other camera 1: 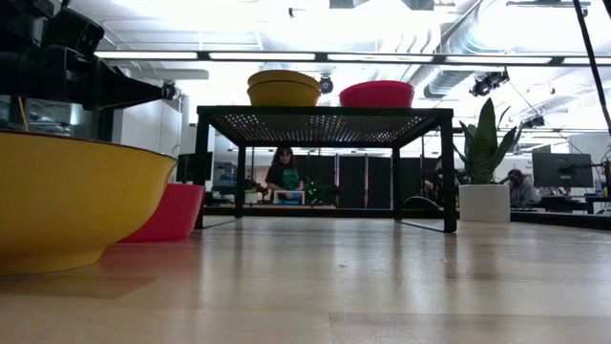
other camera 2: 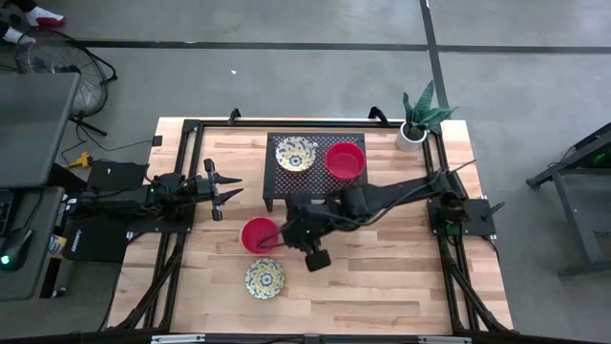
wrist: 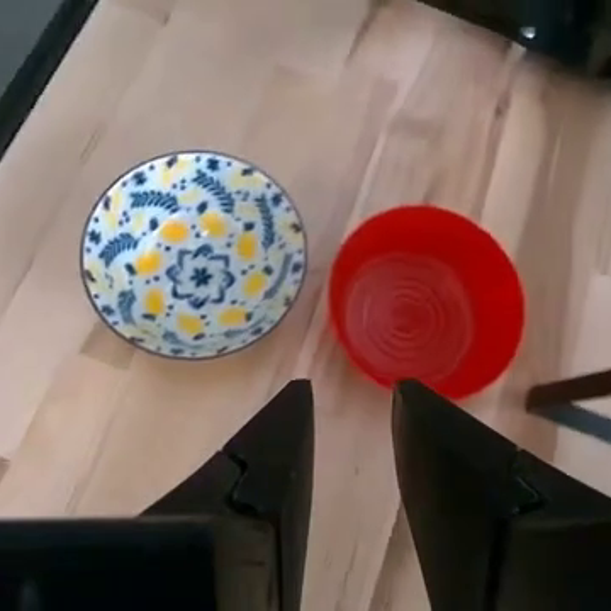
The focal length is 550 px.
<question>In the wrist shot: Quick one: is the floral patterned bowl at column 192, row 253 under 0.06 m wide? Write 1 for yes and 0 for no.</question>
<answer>0</answer>
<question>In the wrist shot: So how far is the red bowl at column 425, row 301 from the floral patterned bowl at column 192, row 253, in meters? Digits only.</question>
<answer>0.154</answer>
